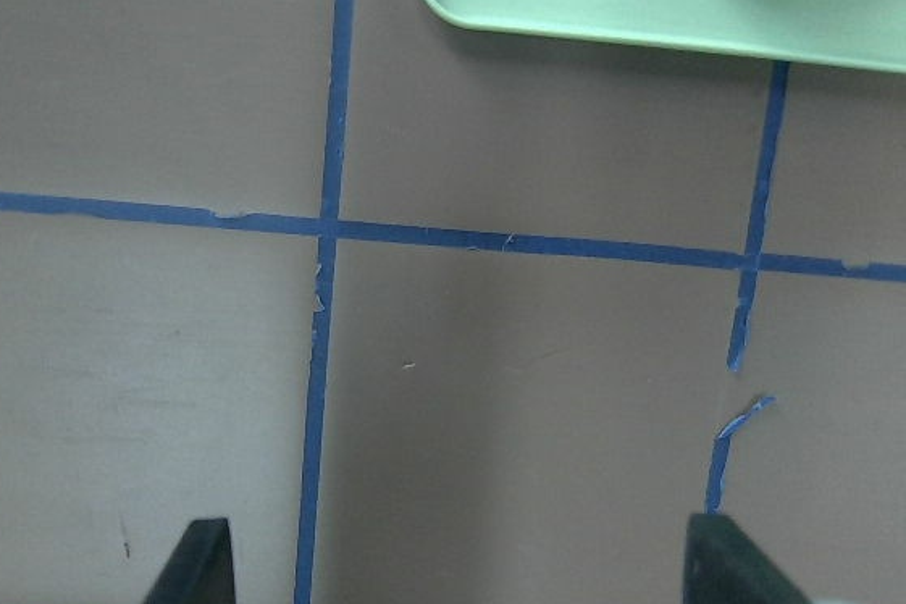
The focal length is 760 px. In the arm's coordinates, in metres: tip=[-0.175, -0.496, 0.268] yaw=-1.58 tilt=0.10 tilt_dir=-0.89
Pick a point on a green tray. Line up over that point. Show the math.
Green tray: at (835, 18)
Where the gripper would land: (395, 358)
Offset right in the picture ≈ 0.242 m
Offset up in the picture ≈ 0.180 m
Picture right, in the arm's axes = (cos(yaw), sin(yaw)) = (cos(-1.58), sin(-1.58)) = (-0.009, -1.000)
Picture up, in the arm's axes = (-sin(yaw), cos(yaw)) = (1.000, -0.009)
Move = offset right * picture right + offset up * picture up = 0.242 * (-0.009, -1.000) + 0.180 * (1.000, -0.009) = (0.178, -0.244) m
New position = tip + move = (-0.175, -0.496) + (0.178, -0.244) = (0.003, -0.740) m
Distance to move = sqrt(0.178^2 + (-0.244)^2) = 0.302 m
Lined up already (within 0.02 m)? 0.302 >= 0.02, so no
